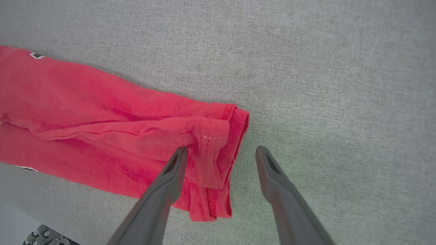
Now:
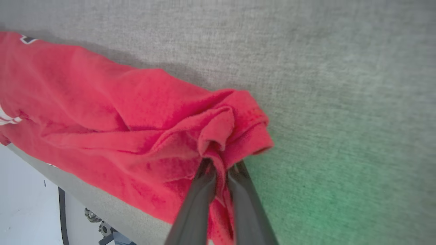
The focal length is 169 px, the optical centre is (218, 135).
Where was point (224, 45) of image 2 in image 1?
[199, 77]
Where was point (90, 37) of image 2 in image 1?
[95, 61]
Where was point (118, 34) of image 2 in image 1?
[122, 63]
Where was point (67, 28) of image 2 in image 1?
[73, 52]
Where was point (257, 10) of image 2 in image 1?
[218, 61]
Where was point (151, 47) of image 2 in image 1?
[149, 74]
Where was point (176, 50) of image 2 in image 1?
[167, 77]
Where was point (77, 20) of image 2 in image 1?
[85, 48]
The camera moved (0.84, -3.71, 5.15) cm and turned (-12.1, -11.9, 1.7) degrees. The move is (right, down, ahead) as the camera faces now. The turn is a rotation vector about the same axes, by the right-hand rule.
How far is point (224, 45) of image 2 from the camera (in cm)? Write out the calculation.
Same point in image 1: (199, 77)
Lens distortion: small
Without the rotation = (199, 77) rotated by (12.1, 11.9, -1.7) degrees = (232, 34)
Parallax in y = 34 - 45 = -11 px
Pixels from centre = 34 - 135 = -101 px
Depth = (focal length * move down - pixels from centre * move ahead) / parallax = (169 * (-3.71) - (-101) * 5.15) / (-11) = (-626.99 - (-520.15)) / (-11) = -106.84 / (-11) = 9.7 cm
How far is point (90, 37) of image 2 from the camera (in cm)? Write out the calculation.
Same point in image 1: (95, 61)
Lens distortion: small
Without the rotation = (95, 61) rotated by (12.1, 11.9, -1.7) degrees = (130, 30)
Parallax in x = 130 - 90 = 40 px
Pixels from centre = 130 - 218 = -88 px
Depth = (focal length * move right - pixels from centre * move ahead) / parallax = (169 * 0.84 - (-88) * 5.15) / 40 = (141.96 - (-453.2)) / 40 = 595.16 / 40 = 14.9 cm
